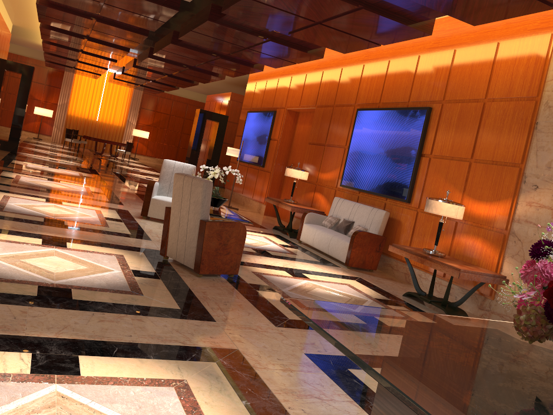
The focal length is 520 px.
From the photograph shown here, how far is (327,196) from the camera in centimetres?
1002

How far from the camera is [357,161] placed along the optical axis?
9.17 m

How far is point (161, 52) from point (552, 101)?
8.98 metres

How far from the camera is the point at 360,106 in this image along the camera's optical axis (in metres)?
9.49

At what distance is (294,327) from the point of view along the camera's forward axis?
429 cm

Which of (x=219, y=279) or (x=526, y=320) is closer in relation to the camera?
(x=526, y=320)

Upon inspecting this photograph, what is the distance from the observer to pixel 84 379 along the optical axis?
2.65 m

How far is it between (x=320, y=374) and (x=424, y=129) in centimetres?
517

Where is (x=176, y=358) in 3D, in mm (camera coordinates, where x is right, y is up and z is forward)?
(-597, -898, 3151)

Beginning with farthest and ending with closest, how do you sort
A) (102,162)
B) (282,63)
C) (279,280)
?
(102,162), (282,63), (279,280)

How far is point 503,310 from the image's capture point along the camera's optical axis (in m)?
6.10

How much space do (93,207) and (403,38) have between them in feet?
17.2

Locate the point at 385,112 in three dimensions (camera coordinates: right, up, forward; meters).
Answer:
(1.82, 1.58, 8.65)

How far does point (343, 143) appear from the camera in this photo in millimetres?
9830

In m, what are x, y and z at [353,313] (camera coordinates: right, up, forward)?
(0.30, -0.42, 2.09)

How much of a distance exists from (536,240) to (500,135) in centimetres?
140

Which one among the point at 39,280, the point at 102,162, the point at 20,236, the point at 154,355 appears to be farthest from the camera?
the point at 102,162

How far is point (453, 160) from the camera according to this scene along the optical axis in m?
7.16

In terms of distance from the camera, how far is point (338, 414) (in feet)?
9.56

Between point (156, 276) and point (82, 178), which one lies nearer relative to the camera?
point (156, 276)

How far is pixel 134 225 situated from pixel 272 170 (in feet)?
19.0

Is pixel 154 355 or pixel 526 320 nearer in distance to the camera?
pixel 526 320

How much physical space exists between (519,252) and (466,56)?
2.87 metres
